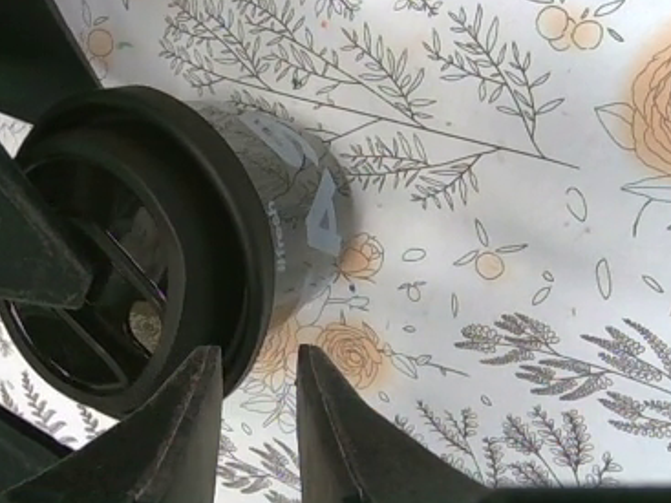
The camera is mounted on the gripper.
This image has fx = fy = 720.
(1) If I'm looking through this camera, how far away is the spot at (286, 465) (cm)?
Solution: 29.7
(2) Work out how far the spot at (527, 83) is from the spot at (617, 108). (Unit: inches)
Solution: 1.0
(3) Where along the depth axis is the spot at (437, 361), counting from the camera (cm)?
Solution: 26.0
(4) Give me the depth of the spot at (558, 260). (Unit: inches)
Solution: 9.3
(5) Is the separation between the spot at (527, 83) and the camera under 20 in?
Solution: yes
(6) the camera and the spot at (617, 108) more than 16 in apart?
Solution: no
